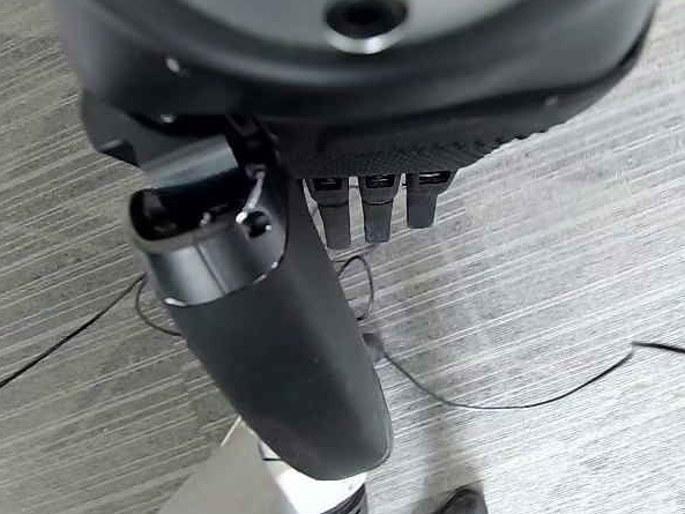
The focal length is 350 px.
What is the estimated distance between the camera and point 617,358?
1.830 feet

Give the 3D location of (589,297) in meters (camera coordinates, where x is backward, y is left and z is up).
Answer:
(-0.572, -0.402, -0.066)

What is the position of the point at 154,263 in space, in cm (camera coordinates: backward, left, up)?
(-6.4, 3.5, -0.1)

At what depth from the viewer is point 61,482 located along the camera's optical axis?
0.606 metres

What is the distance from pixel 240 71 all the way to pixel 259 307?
0.041 metres

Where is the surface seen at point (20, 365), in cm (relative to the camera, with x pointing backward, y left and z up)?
(-64.2, 61.8, -20.8)

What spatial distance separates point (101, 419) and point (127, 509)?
165 millimetres

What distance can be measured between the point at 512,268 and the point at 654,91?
0.378m

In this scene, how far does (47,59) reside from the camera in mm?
725

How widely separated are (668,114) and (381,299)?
1.850 feet

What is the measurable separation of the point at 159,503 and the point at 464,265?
0.677 metres

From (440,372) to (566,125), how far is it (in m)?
0.470

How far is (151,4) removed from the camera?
0.044 meters

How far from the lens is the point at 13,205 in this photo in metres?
0.688

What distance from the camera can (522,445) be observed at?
0.557 m

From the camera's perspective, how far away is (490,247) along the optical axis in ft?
1.960

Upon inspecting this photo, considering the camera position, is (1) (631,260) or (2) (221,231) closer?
(2) (221,231)

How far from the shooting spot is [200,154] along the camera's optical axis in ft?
0.204

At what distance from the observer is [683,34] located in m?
0.608

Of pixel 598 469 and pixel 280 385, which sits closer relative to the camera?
pixel 280 385
